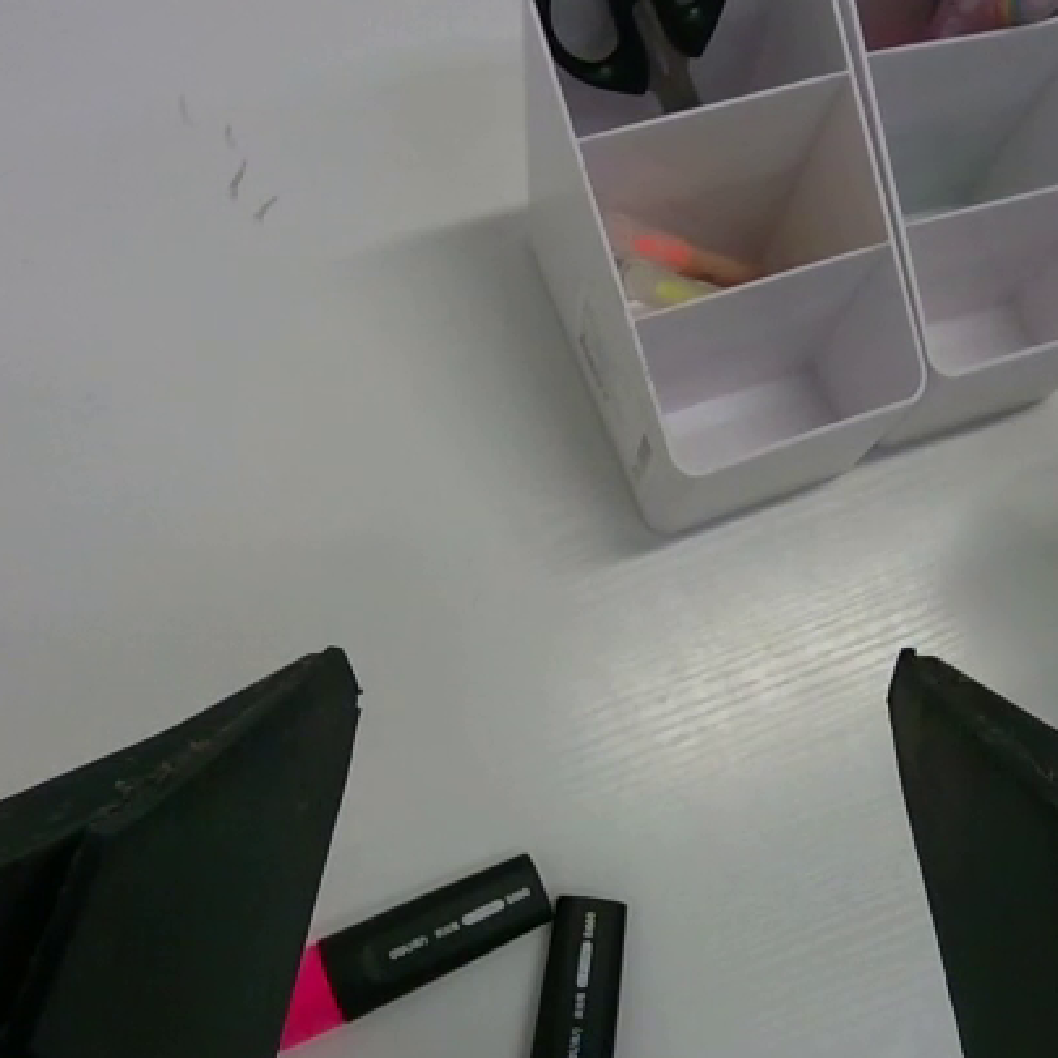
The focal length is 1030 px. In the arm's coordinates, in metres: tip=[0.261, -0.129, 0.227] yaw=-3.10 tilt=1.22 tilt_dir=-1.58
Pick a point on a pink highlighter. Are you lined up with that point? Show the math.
Pink highlighter: pixel (408, 949)
Going straight down, the gripper lands at: (559, 815)
Gap right in the image ≈ -0.048 m
Gap up in the image ≈ -0.043 m
Image right, in the arm's axes = (cos(yaw), sin(yaw)) = (cos(-3.10), sin(-3.10)) = (-0.999, -0.042)
Image up, in the arm's axes = (-sin(yaw), cos(yaw)) = (0.042, -0.999)
Move = gap right × image right + gap up × image up = -0.048 × (-0.999, -0.042) + (-0.043) × (0.042, -0.999) = (0.046, 0.045) m
Goal = tip + move = (0.261, -0.129) + (0.046, 0.045) = (0.307, -0.084) m
Length of the move = √(0.046² + 0.045²) = 0.064 m
Lined up (within 0.02 m)? 0.064 ≥ 0.02, so no
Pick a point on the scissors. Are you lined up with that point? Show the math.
Scissors: pixel (636, 1)
Going straight down, the gripper lands at: (559, 815)
Gap right in the image ≈ 0.012 m
Gap up in the image ≈ 0.227 m
Image right, in the arm's axes = (cos(yaw), sin(yaw)) = (cos(-3.10), sin(-3.10)) = (-0.999, -0.042)
Image up, in the arm's axes = (-sin(yaw), cos(yaw)) = (0.042, -0.999)
Move = gap right × image right + gap up × image up = 0.012 × (-0.999, -0.042) + 0.227 × (0.042, -0.999) = (-0.002, -0.227) m
Goal = tip + move = (0.261, -0.129) + (-0.002, -0.227) = (0.259, -0.356) m
Length of the move = √((-0.002)² + (-0.227)²) = 0.227 m
Lined up (within 0.02 m)? 0.227 ≥ 0.02, so no
